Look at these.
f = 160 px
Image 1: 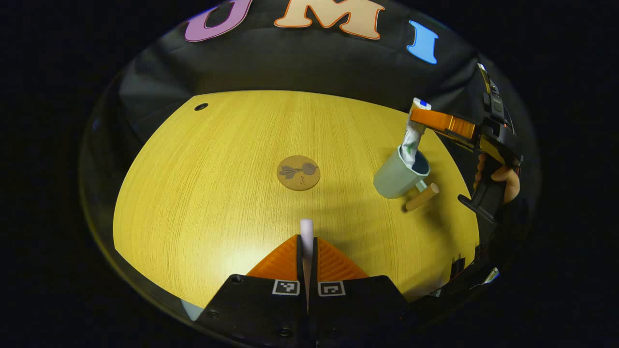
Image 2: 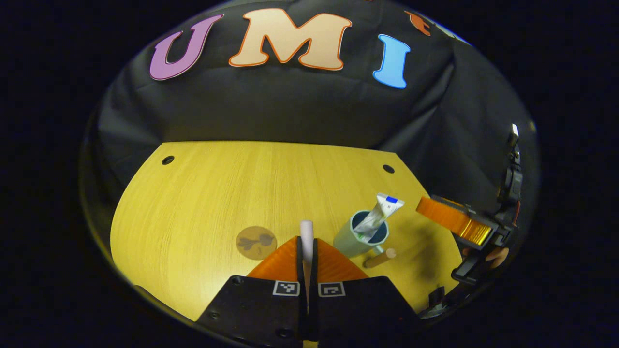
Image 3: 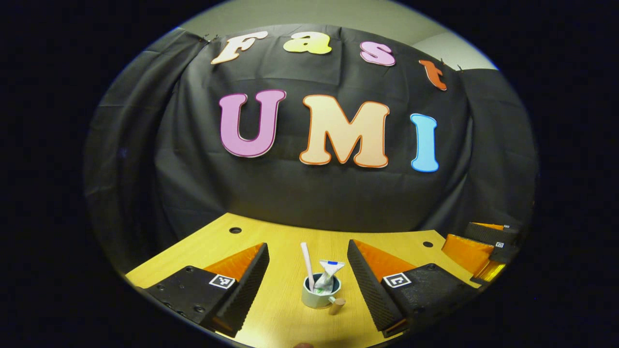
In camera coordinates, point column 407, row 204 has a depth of 570 mm.
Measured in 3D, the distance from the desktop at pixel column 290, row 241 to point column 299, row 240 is 35 mm.
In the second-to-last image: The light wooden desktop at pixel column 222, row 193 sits 365 mm from the camera.
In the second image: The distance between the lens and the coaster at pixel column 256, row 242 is 285 mm.
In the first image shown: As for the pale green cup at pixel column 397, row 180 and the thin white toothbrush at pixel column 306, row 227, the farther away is the pale green cup.
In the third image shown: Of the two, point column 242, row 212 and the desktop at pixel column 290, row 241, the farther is point column 242, row 212.
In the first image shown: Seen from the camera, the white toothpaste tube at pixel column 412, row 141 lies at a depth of 210 mm.
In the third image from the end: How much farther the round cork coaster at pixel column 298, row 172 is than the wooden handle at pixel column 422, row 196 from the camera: 86 mm.
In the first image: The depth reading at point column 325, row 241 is 135 mm.
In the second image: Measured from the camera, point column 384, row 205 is 205 mm away.
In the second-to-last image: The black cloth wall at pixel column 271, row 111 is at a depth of 478 mm.
